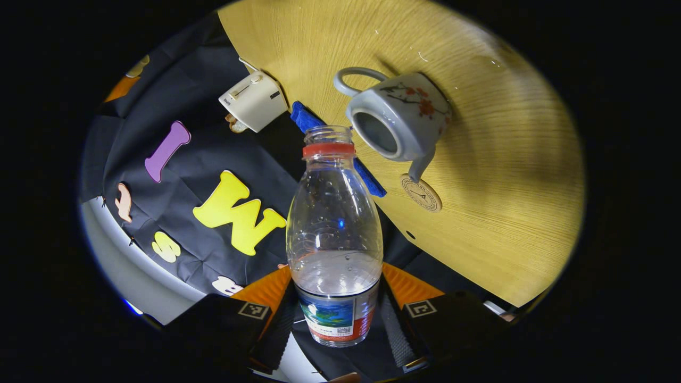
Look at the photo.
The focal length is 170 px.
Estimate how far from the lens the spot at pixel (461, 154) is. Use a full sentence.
From where the picture was taken, the spot at pixel (461, 154) is about 15.8 cm away.
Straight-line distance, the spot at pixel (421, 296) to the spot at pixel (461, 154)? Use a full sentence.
The Euclidean distance from the spot at pixel (421, 296) to the spot at pixel (461, 154) measures 17.7 cm.
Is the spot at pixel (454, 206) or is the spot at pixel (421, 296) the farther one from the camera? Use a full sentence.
In terms of distance to the camera, between the spot at pixel (454, 206) and the spot at pixel (421, 296) the larger belongs to the spot at pixel (454, 206).
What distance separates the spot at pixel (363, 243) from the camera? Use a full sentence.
The picture puts the spot at pixel (363, 243) at a depth of 8.6 cm.
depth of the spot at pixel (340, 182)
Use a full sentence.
Seen from the camera, the spot at pixel (340, 182) lies at a depth of 9.0 cm.
